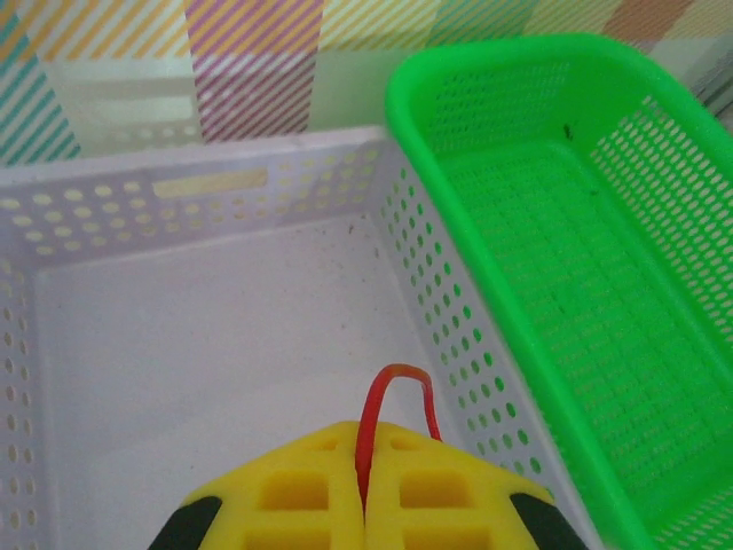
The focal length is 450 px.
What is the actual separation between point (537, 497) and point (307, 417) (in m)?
0.23

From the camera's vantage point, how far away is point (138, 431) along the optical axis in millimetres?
258

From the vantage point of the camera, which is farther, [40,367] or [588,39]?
[588,39]

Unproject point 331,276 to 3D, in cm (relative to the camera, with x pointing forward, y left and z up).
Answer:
(32.7, 2.1, 0.0)

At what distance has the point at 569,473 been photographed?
217 mm

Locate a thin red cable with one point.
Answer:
[372, 409]

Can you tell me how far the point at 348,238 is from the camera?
344mm

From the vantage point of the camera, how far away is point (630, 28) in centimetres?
40.5

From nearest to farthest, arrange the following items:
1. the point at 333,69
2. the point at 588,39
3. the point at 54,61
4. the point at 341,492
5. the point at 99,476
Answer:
the point at 341,492
the point at 99,476
the point at 54,61
the point at 333,69
the point at 588,39

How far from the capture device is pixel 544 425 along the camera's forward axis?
0.23 m

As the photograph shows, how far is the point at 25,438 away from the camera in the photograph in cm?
22.8

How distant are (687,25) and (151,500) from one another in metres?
0.59

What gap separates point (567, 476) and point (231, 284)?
0.751 feet

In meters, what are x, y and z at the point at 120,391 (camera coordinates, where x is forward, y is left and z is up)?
(0.265, 0.142, -0.068)

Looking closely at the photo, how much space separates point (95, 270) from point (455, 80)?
0.28 meters

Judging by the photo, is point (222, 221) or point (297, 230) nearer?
point (222, 221)

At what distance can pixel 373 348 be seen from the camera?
30.9 cm

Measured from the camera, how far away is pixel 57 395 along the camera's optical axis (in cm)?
25.7
